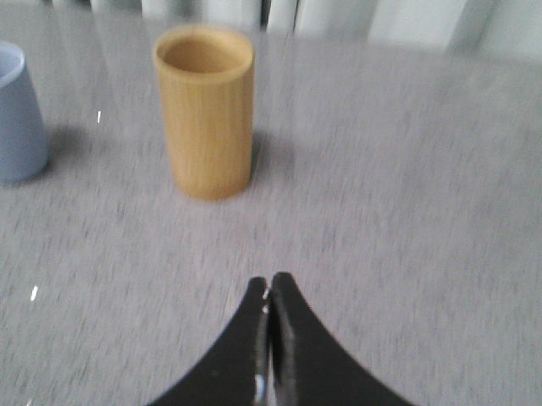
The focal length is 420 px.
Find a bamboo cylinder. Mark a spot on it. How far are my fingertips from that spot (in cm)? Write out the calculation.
Where the fingertips would meet: pixel (279, 307), depth ≈ 11.7 cm
Bamboo cylinder: pixel (204, 63), depth ≈ 37.5 cm
Ahead = object depth - fingertip depth = 37.5 - 11.7 = 25.8 cm
Right of the fingertips ≈ -6.0 cm
Down from the fingertips ≈ -14.8 cm
Straight-line distance = √(ahead² + right² + down²) = √(25.8² + (-6.0)² + (-14.8)²) = 30.3 cm
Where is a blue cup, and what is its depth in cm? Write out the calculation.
Pixel: (23, 139)
Edges: (23, 52), (23, 179)
Size in pixels = 179 - 52 = 127 px
Actual size ≈ 11.5 cm
Depth = focal length · actual size / size in pixels = 420 · 11.5 / 127 = 38.0 cm
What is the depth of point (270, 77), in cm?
56.6
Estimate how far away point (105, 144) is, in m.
0.448
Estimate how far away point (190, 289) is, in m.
0.329
